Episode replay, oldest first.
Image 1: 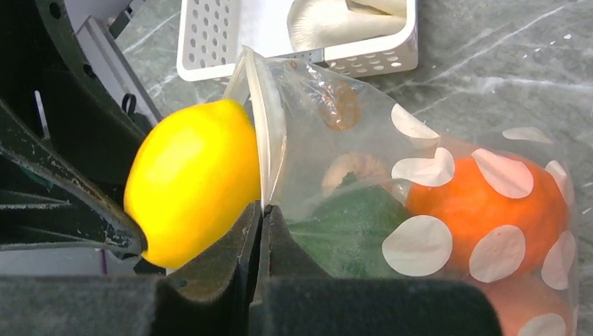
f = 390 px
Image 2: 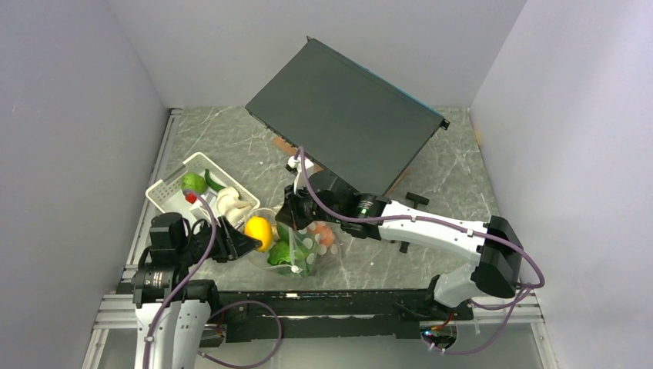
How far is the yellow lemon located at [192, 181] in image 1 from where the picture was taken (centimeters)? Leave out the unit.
17
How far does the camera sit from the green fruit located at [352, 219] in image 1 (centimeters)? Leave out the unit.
16
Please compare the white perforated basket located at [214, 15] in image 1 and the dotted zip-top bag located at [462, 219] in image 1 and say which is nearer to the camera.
dotted zip-top bag
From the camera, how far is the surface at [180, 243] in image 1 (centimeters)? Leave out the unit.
17
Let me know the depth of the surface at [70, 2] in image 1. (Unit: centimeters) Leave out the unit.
52
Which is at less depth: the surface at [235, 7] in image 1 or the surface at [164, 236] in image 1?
surface at [164, 236] in image 1
